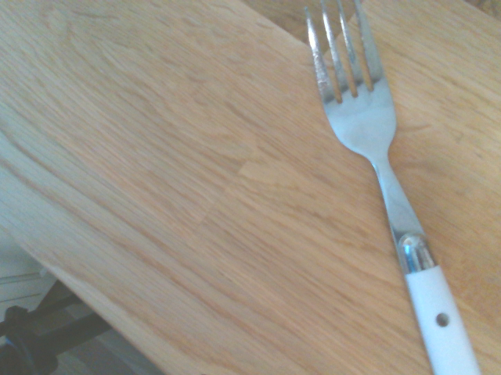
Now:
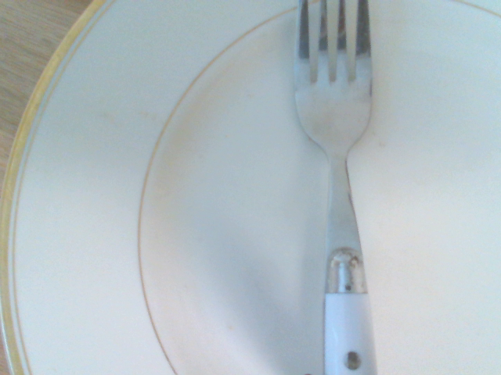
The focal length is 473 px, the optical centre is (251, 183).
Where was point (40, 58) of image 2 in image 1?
out of view
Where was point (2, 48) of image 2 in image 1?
out of view
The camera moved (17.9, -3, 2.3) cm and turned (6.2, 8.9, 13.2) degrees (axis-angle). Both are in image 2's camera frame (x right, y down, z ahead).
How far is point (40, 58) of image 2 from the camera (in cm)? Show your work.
Same point in image 1: out of view, so can't triangulate
Estimated depth: about 19.2 cm
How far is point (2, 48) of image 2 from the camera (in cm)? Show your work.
Same point in image 1: out of view, so can't triangulate
Estimated depth: about 19.3 cm
